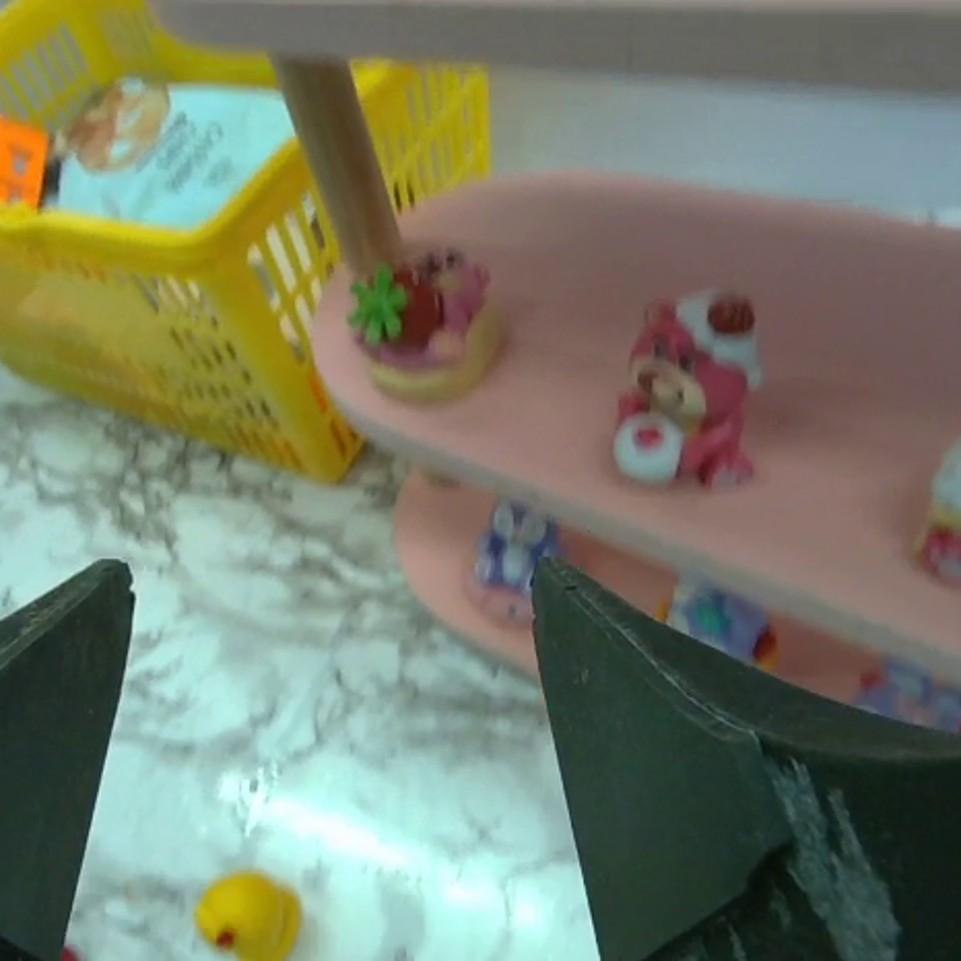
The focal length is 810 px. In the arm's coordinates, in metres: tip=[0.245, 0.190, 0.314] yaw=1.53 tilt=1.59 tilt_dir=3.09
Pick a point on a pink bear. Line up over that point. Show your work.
Pink bear: pixel (683, 394)
Where the gripper would land: (530, 928)
Error right in the picture ≈ 0.088 m
Error up in the picture ≈ 0.093 m
Picture right, in the arm's axes = (cos(yaw), sin(yaw)) = (cos(1.53), sin(1.53)) = (0.041, 0.999)
Picture up, in the arm's axes = (-sin(yaw), cos(yaw)) = (-0.999, 0.041)
Move = error right * picture right + error up * picture up = 0.088 * (0.041, 0.999) + 0.093 * (-0.999, 0.041) = (-0.089, 0.092) m
Goal = tip + move = (0.245, 0.190) + (-0.089, 0.092) = (0.156, 0.282) m
Distance to move = sqrt((-0.089)^2 + 0.092^2) = 0.128 m
Already lined up (within 0.02 m)? 0.128 >= 0.02, so no
